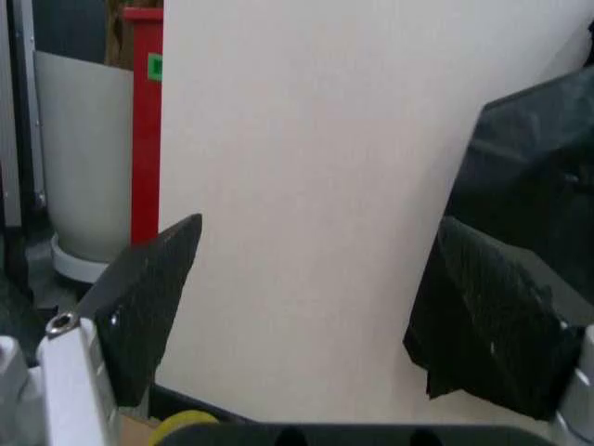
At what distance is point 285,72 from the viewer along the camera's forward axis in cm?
45.0

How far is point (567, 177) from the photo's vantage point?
337 millimetres

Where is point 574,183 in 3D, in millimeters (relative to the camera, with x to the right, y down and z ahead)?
(316, -36, 336)

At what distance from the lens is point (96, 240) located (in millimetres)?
804

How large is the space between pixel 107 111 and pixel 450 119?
75.0 cm

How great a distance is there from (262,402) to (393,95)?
0.450 meters

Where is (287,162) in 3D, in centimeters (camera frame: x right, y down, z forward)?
(-1.3, -7.5, 47.1)

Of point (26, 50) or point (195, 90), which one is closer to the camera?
point (195, 90)

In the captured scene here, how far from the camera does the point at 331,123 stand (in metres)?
0.448

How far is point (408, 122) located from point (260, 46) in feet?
0.771

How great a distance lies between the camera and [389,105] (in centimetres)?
42.8

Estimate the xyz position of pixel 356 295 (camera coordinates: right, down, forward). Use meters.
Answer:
(0.098, 0.084, 0.481)

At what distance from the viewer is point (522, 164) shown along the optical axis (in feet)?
1.139

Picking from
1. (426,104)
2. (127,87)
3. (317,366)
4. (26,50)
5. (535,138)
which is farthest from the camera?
(26,50)

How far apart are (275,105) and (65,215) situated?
2.221 ft

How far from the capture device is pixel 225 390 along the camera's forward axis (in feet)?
1.849

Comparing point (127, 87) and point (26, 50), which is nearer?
point (127, 87)

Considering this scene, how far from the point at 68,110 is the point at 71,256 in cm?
30.5

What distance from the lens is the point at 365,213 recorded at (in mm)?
459

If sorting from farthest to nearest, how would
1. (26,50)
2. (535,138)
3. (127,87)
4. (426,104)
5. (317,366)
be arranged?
(26,50) → (127,87) → (317,366) → (426,104) → (535,138)

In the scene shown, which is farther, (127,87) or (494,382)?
(127,87)

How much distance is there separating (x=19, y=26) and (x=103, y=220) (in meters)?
0.528

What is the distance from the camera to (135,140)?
0.670 m
